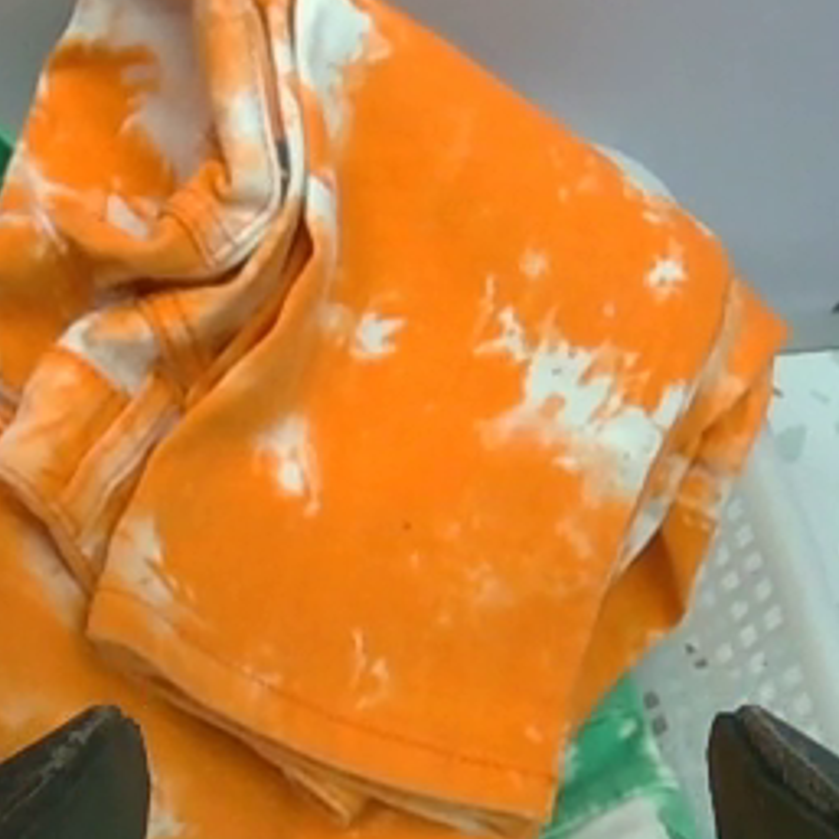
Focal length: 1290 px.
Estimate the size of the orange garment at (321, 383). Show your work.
Physical size ≈ 26.3 cm
Edges: (12, 177), (674, 619)
Size in pixels = √((674 − 12)² + (619 − 177)²) = 796 px
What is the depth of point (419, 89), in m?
0.374
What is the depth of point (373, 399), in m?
0.386
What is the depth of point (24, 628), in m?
0.317
